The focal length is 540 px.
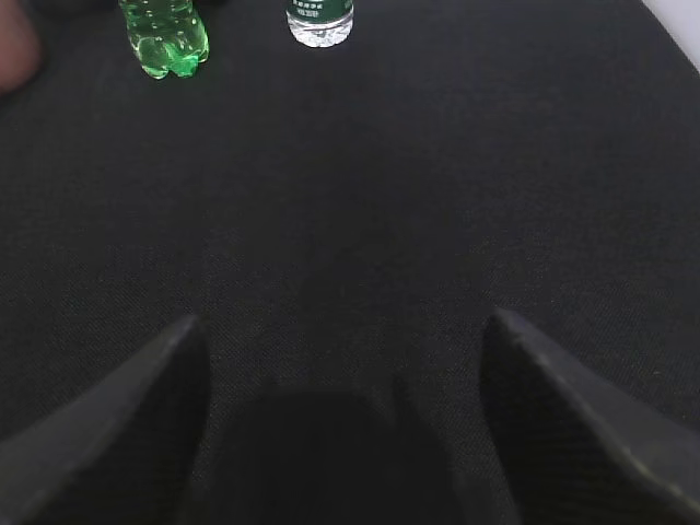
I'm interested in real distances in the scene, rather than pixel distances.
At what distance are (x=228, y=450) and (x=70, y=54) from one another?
36.2 cm

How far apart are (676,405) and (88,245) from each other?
327 mm

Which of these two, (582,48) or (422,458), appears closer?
(422,458)

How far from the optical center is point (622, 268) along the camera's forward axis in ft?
0.993

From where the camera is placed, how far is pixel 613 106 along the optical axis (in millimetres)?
381

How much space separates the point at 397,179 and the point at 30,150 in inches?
10.07

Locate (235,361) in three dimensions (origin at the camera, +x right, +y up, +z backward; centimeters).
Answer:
(-6.0, -6.1, -27.8)

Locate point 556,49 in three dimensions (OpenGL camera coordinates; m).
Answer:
(0.159, 0.151, -0.422)

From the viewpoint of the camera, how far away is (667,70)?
1.323 ft

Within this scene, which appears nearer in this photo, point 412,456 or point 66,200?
point 412,456

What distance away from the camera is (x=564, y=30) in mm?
438

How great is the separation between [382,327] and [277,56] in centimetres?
25.4

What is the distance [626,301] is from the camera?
0.291 meters

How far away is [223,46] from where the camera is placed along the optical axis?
44.1cm

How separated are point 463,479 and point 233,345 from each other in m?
0.130

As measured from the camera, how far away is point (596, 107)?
0.381m

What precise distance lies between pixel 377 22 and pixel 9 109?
0.295 m

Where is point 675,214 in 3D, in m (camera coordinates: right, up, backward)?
(0.193, 0.017, -0.323)

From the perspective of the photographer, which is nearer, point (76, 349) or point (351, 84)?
point (76, 349)

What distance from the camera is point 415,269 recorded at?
1.005 feet

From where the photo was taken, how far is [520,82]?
15.76 inches
